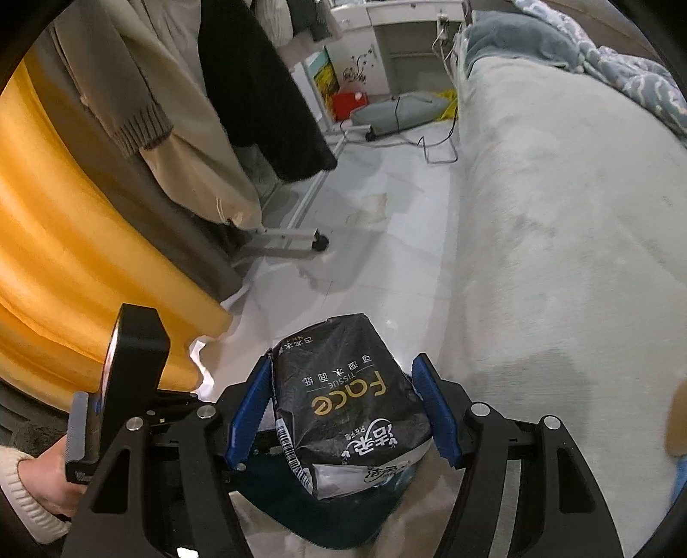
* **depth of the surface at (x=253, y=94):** 35 cm
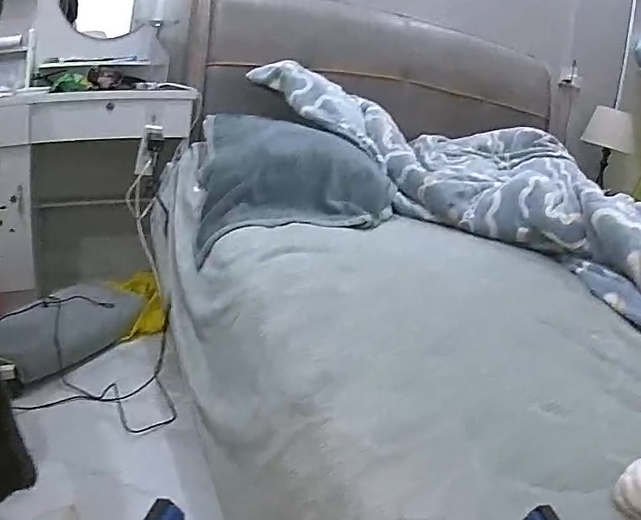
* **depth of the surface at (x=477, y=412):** 44 cm
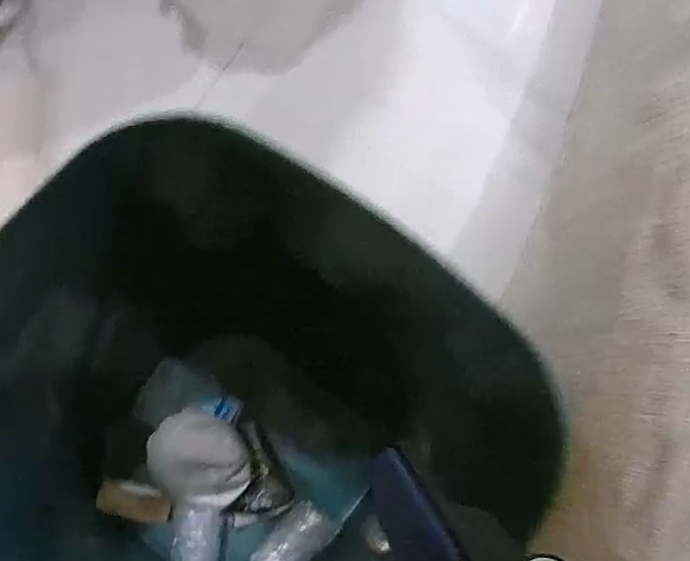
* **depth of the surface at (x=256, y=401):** 45 cm
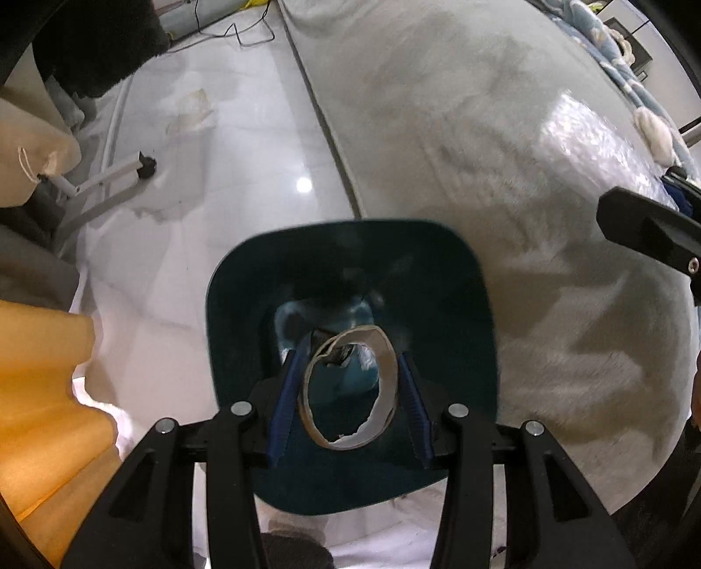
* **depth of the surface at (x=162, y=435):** 6 cm
